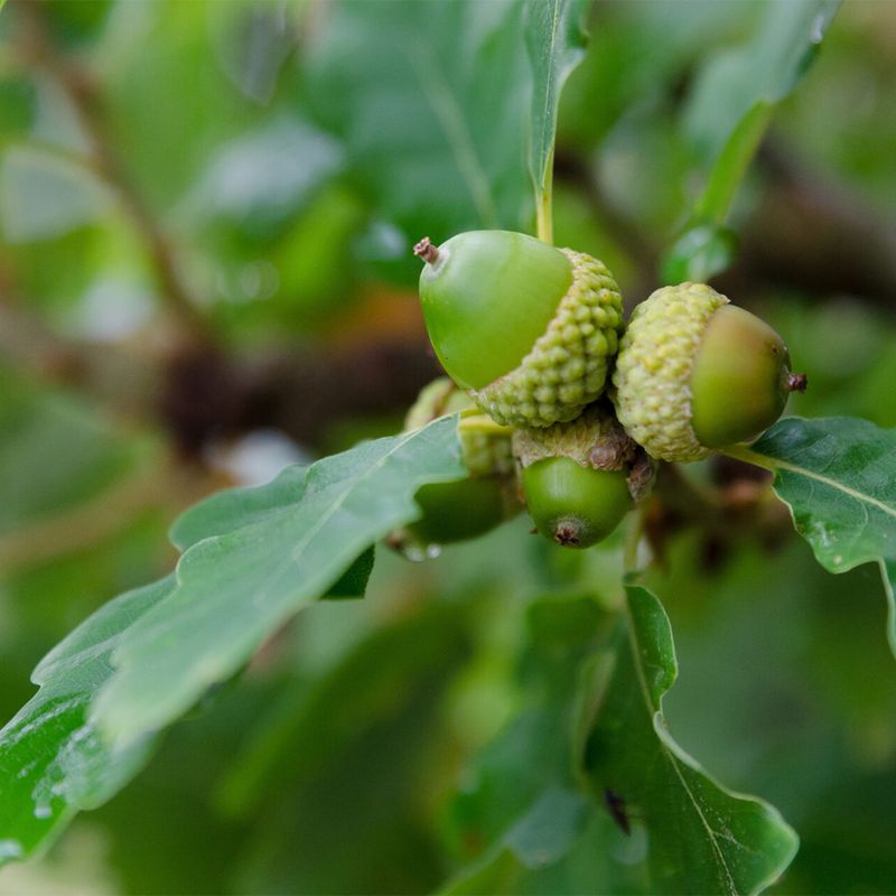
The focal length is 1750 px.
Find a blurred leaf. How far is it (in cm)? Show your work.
Pixel: (268, 572)
Edges: (96, 720), (449, 418)
Span in pixels = sqrt((449 - 96)**2 + (720 - 418)**2) = 465 px
True span ~ 3.9 cm
Depth = focal length * true span / span in pixels = 1750 * 3.9 / 465 = 14.7 cm
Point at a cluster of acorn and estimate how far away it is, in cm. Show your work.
Pixel: (579, 385)
Edges: (425, 389), (804, 379)
Span in pixels = sqrt((804 - 425)**2 + (389 - 379)**2) = 379 px
True span ~ 3.7 cm
Depth = focal length * true span / span in pixels = 1750 * 3.7 / 379 = 17.1 cm
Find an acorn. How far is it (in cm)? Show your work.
Pixel: (520, 323)
Edges: (421, 240), (600, 392)
Span in pixels = sqrt((600 - 421)**2 + (392 - 240)**2) = 235 px
True span ~ 2.3 cm
Depth = focal length * true span / span in pixels = 1750 * 2.3 / 235 = 17.1 cm
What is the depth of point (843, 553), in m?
0.161
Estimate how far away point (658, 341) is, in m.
0.168
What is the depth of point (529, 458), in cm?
17.5
